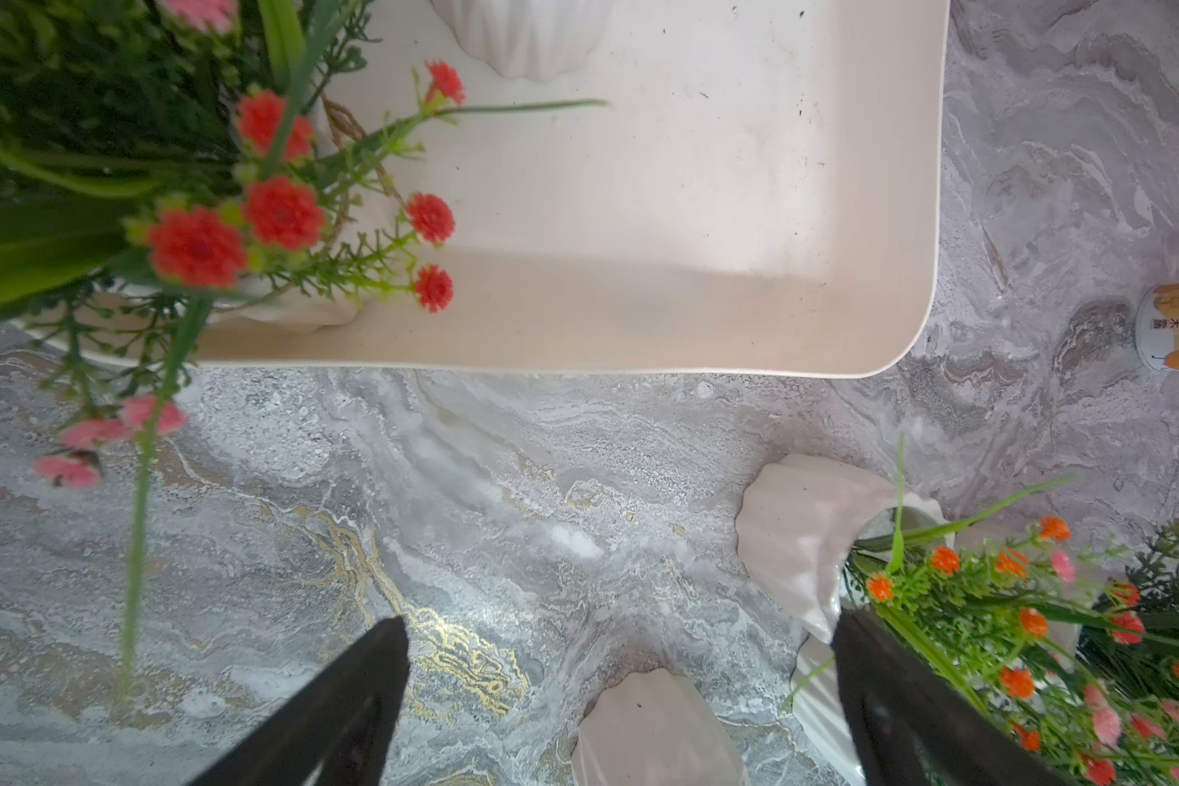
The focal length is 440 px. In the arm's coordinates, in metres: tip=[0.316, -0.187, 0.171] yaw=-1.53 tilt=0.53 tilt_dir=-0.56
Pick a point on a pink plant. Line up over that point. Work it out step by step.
Pink plant: pixel (137, 407)
Going straight down, the gripper lands at: (534, 471)
Offset right in the image ≈ -0.097 m
Offset up in the image ≈ 0.046 m
Image right, in the arm's axes = (cos(yaw), sin(yaw)) = (cos(-1.53), sin(-1.53)) = (0.041, -0.999)
Image up, in the arm's axes = (-sin(yaw), cos(yaw)) = (0.999, 0.041)
Move = offset right × image right + offset up × image up = -0.097 × (0.041, -0.999) + 0.046 × (0.999, 0.041) = (0.042, 0.099) m
Target = tip + move = (0.316, -0.187) + (0.042, 0.099) = (0.358, -0.088) m
Length of the move = √(0.042² + 0.099²) = 0.108 m
Lined up to begin with (within 0.02 m)? 0.108 ≥ 0.02, so no
